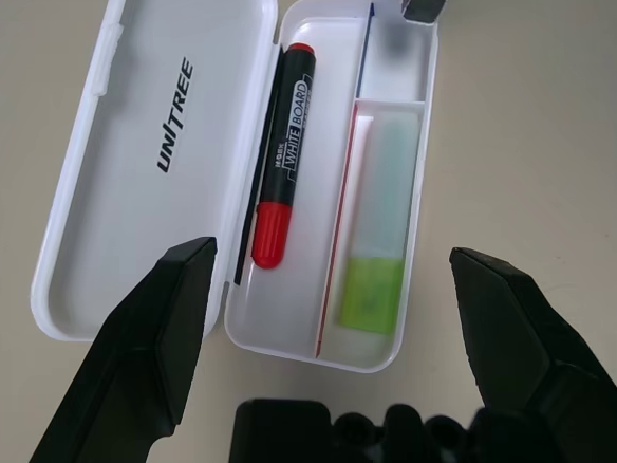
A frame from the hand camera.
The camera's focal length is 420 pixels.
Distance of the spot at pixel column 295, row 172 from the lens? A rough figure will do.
22 centimeters
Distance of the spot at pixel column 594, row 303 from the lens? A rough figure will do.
18 centimeters
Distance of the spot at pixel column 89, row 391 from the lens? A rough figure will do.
7 centimeters
